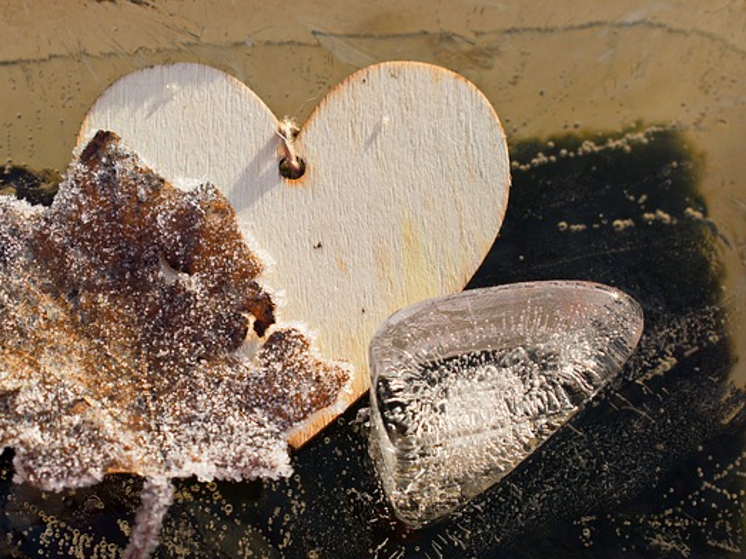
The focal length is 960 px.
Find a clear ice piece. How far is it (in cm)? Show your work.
Position in the image: (487, 384)
Edge pixels: (375, 464), (621, 293)
Apparent span = √((621 - 375)² + (464 - 293)²) = 300 px
Actual span ≈ 5.5 cm
Depth = focal length × actual span / apparent span = 960 × 5.5 / 300 = 17.6 cm
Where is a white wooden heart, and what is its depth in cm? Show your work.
Position in the image: (348, 194)
Edge pixels: (96, 104), (489, 241)
Apparent span = √((489 - 96)² + (241 - 104)²) = 416 px
Actual span ≈ 7.6 cm
Depth = focal length × actual span / apparent span = 960 × 7.6 / 416 = 17.5 cm
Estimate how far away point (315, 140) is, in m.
0.176
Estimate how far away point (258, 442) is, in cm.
17.0
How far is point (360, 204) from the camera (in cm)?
17.7
